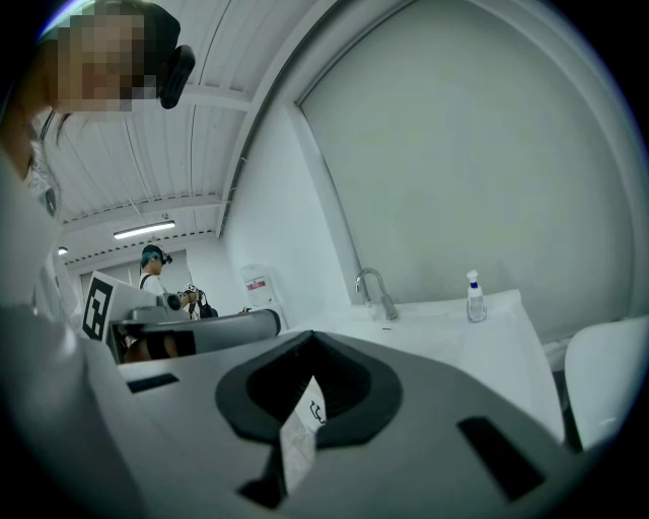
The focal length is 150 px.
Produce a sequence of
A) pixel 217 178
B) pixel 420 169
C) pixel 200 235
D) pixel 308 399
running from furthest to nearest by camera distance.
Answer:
pixel 200 235
pixel 217 178
pixel 420 169
pixel 308 399

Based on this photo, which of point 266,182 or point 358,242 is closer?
point 358,242

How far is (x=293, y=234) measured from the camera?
115.1cm

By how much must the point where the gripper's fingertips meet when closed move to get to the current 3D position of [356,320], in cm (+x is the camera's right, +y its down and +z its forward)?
(19.8, 26.6, 62.8)

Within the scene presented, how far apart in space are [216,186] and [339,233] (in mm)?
2390

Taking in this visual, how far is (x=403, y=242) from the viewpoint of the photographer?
2.339 ft

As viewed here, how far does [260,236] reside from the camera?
165.4 centimetres

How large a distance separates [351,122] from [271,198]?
89.5 cm

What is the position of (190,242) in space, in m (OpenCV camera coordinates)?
(-3.285, -0.400, 3.209)

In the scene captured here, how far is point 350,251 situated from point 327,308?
0.429 meters

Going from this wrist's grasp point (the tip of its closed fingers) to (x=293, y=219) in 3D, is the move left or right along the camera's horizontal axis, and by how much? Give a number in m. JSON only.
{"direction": "left", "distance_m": 0.184}

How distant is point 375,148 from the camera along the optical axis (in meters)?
0.691

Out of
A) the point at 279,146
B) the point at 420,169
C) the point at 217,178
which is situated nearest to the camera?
the point at 420,169

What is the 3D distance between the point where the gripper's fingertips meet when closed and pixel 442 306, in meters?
0.628

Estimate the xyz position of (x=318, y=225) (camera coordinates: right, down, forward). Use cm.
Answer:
(-0.1, -20.3, 93.0)

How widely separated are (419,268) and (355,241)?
401 mm

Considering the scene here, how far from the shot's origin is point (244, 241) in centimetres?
213.6

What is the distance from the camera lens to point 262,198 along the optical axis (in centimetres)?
144.7

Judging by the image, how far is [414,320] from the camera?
530 millimetres

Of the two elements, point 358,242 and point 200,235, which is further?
point 200,235

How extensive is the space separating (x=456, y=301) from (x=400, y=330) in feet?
0.809

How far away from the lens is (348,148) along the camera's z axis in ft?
2.650

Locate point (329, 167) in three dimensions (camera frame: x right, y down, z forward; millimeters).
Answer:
(69, -621, 953)

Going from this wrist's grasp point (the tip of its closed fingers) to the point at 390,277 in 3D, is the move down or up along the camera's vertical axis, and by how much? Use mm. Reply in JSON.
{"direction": "down", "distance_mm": 52}

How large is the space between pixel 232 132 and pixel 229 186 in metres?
0.836

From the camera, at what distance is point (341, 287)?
897 millimetres

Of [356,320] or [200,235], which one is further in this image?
[200,235]
